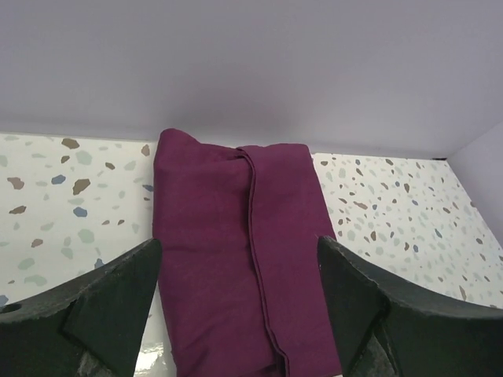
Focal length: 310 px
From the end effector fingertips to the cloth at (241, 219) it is 0.253 m.
